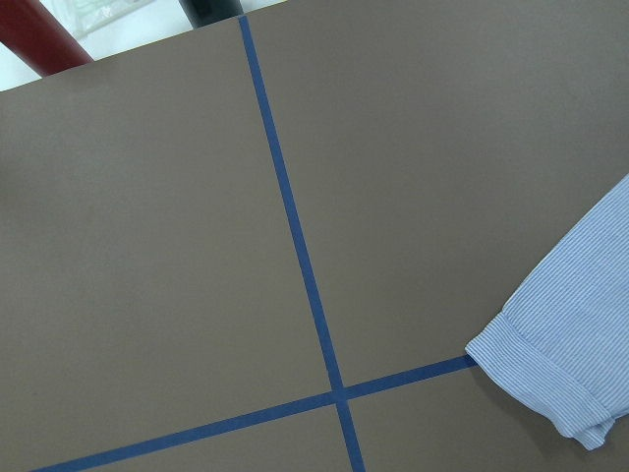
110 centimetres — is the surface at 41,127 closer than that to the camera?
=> Yes
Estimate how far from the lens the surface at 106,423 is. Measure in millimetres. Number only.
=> 398
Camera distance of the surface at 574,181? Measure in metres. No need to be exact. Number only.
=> 0.40
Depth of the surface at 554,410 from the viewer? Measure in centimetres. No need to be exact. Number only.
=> 34
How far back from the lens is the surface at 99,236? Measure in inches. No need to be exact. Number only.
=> 18
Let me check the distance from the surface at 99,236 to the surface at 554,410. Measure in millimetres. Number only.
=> 422
